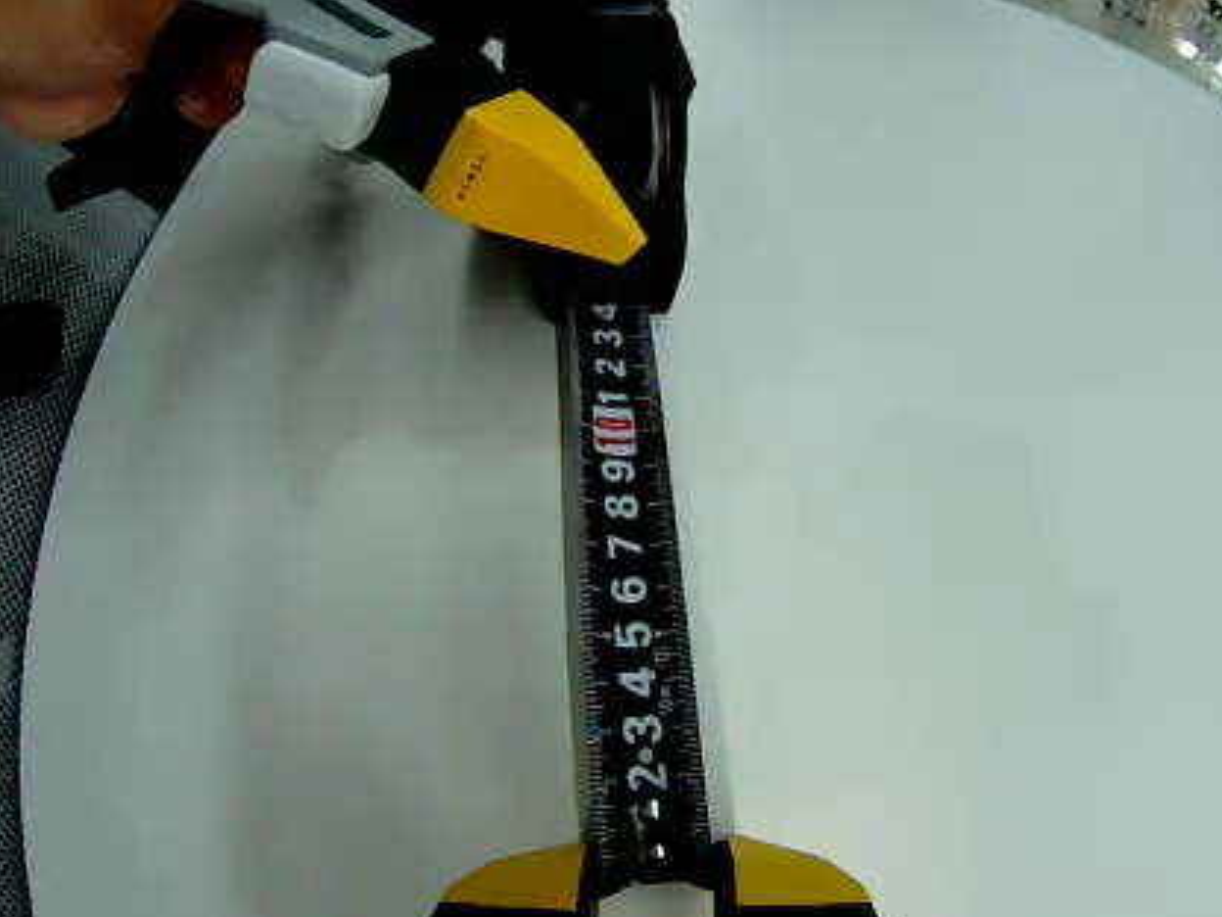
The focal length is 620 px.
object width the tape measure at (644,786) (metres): 0.02
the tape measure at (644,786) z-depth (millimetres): 111
